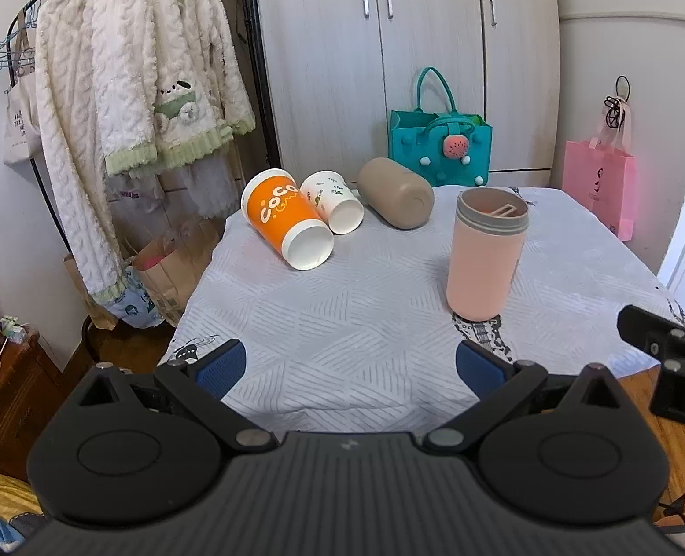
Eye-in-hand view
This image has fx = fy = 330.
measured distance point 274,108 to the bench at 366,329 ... 84.9 cm
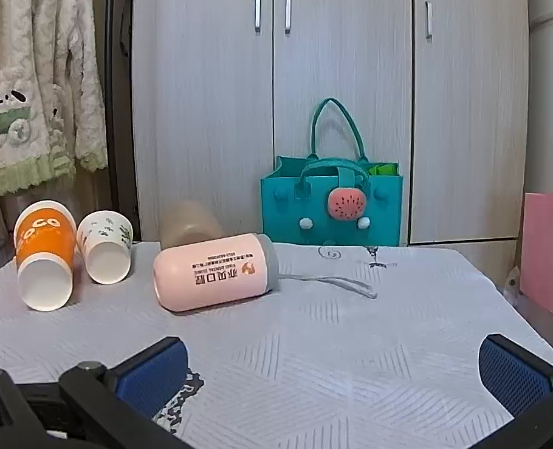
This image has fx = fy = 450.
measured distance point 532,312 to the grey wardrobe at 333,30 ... 86.6 cm
